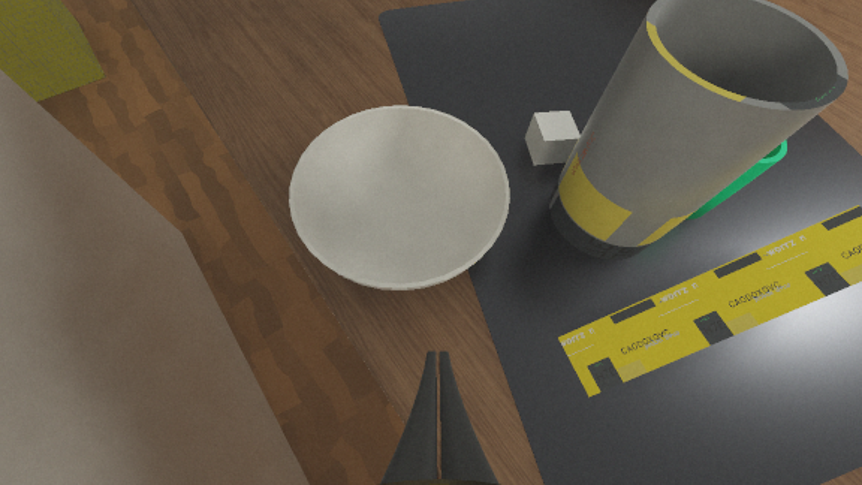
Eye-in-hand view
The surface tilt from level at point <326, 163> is 59°.
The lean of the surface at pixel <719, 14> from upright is 0°.
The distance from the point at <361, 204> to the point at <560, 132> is 179 mm.
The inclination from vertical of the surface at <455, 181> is 53°.
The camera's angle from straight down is 26°.
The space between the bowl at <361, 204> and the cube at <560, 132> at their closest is 55 mm.
